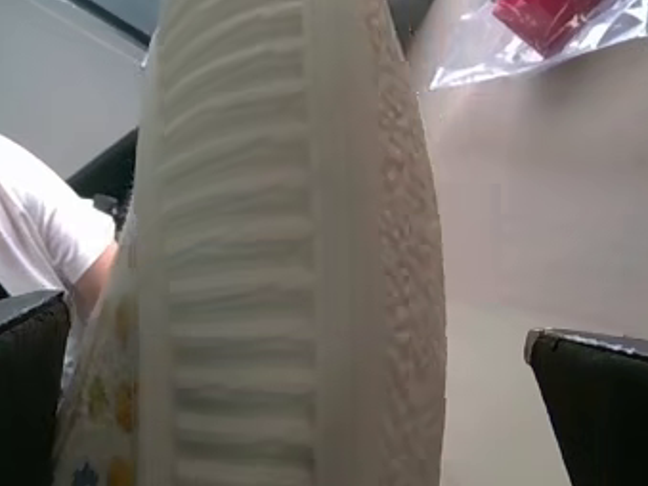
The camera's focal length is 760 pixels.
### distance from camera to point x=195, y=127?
0.094 metres.

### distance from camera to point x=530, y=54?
0.387 metres.

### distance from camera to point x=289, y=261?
0.079 metres.

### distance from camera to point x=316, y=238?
0.080 metres.

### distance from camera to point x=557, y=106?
0.381 metres.

